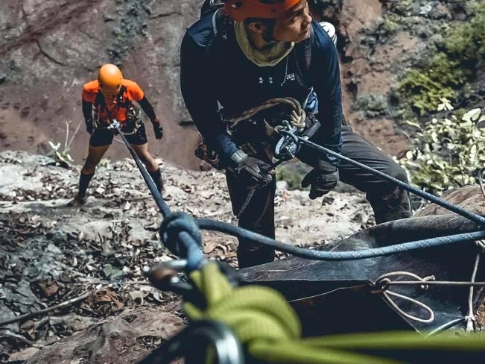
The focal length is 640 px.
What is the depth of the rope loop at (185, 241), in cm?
164.0
